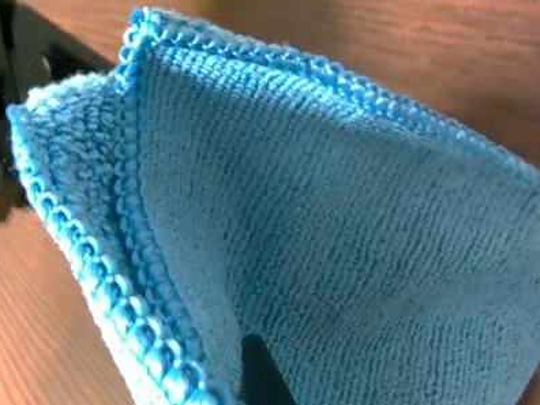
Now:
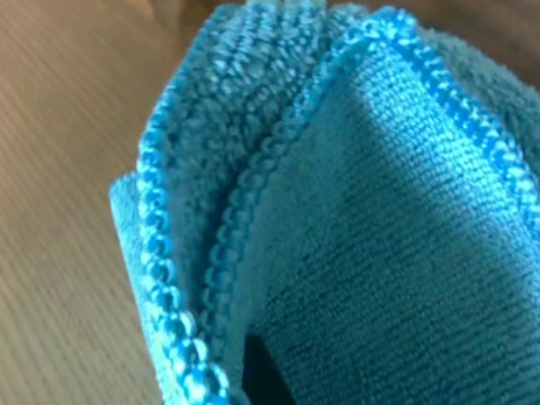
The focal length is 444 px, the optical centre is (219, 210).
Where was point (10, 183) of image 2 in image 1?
[49, 272]
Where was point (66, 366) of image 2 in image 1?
[99, 382]
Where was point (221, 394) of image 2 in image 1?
on the gripper
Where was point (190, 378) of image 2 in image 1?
on the gripper
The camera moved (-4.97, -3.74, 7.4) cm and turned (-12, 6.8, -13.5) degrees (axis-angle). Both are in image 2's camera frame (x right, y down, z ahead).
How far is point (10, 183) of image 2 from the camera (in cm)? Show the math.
In image 1: (49, 272)
Lens distortion: small
With the camera's turn undone = (49, 272) rotated by (12, -6.8, 13.5) degrees = (-14, 130)
Disparity in y = 130 − 183 = -53 px
Pixels from centre = 130 − 210 = -80 px
Depth = (focal length × move down − pixels from centre × move ahead) ÷ disparity = (444 × (-3.74) − (-80) × 7.4) ÷ (-53) = (-1660.56 − (-592)) ÷ (-53) = -1068.56 ÷ (-53) = 20.2 cm
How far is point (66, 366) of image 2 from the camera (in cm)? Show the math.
In image 1: (99, 382)
Lens distortion: small
With the camera's turn undone = (99, 382) rotated by (12, -6.8, 13.5) degrees = (22, 250)
Disparity in y = 250 − 366 = -116 px
Pixels from centre = 250 − 210 = 40 px
Depth = (focal length × move down − pixels from centre × move ahead) ÷ disparity = (444 × (-3.74) − 40 × 7.4) ÷ (-116) = (-1660.56 − 296) ÷ (-116) = -1956.56 ÷ (-116) = 16.9 cm
